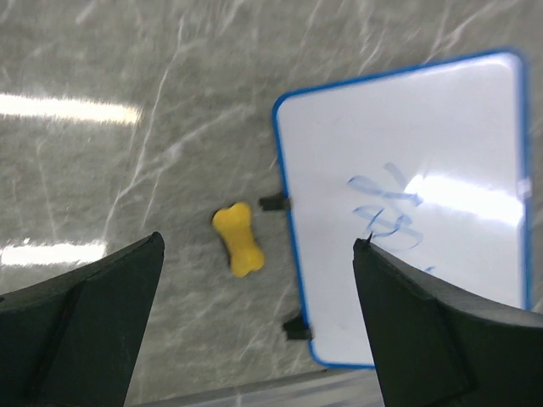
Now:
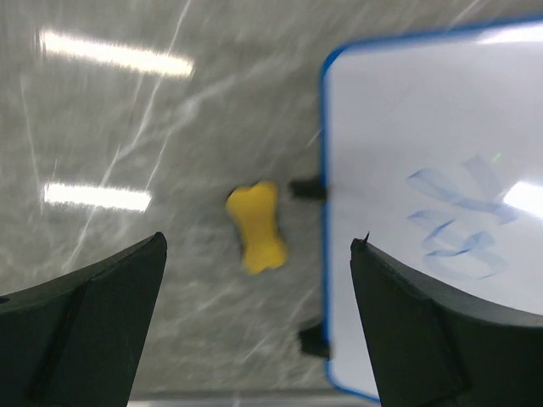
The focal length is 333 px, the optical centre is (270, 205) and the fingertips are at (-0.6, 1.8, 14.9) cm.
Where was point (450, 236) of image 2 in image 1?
[384, 221]
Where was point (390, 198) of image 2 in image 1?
[337, 200]
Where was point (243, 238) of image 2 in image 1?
[228, 248]
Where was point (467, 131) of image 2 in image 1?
[380, 145]
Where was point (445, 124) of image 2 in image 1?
[365, 141]
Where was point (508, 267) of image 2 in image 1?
[423, 237]
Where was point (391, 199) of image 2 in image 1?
[338, 201]
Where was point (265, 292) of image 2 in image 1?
[251, 294]
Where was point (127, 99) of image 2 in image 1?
[124, 148]
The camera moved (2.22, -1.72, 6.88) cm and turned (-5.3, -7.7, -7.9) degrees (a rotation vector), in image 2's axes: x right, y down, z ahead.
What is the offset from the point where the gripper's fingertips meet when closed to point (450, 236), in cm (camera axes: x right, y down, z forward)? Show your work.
In image 1: (384, 221)
Lens distortion: small
With the camera's turn undone = (384, 221) rotated by (5.3, 7.7, 7.9) degrees = (435, 210)
Disparity in y = 210 - 236 = -26 px
Pixels from centre = 210 - 205 = 5 px
Depth = (focal length * move down - pixels from centre * move ahead) / disparity = (333 * (-1.72) - 5 * 6.88) / (-26) = (-572.76 - 34.4) / (-26) = -607.16 / (-26) = 23.4 cm
Right of the camera ≈ 12.9 cm
Down from the camera ≈ 2.2 cm
Offset = (right, down, depth) - fingertips = (12.9, 2.2, 23.4) - (-0.6, 1.8, 14.9) = (13.5, 0.4, 8.5) cm
Between the fingers? no
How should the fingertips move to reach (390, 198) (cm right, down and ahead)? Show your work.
In image 1: (337, 200)
Lens distortion: small
With the camera's turn undone = (337, 200) rotated by (5.3, 7.7, 7.9) degrees = (388, 181)
Disparity in y = 181 - 198 = -17 px
Pixels from centre = 181 - 205 = -24 px
Depth = (focal length * move down - pixels from centre * move ahead) / disparity = (333 * (-1.72) - (-24) * 6.88) / (-17) = (-572.76 - (-165.12)) / (-17) = -407.64 / (-17) = 24.0 cm
Right of the camera = (x - centre x) * depth / focal length = (390 - 270) * 24.0 / 333 = 8.6 cm
Down from the camera = (y - centre y) * depth / focal length = (198 - 205) * 24.0 / 333 = -0.5 cm
Offset = (right, down, depth) - fingertips = (8.6, -0.5, 24.0) - (-0.6, 1.8, 14.9) = (9.2, -2.3, 9.1) cm
Between the fingers? no
